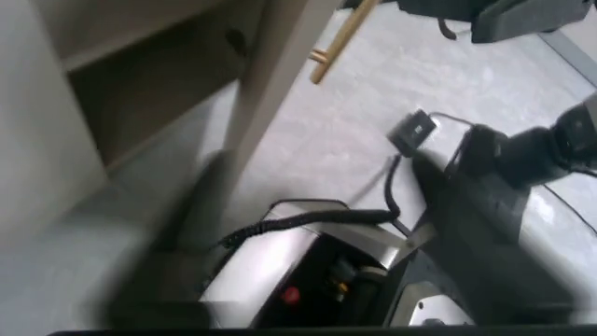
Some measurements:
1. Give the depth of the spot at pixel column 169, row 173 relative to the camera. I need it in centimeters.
72.8 centimetres
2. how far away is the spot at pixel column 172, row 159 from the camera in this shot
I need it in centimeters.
73.8 centimetres
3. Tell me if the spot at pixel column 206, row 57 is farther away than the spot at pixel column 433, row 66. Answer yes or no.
no
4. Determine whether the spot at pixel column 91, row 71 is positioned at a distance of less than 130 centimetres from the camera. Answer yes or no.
yes
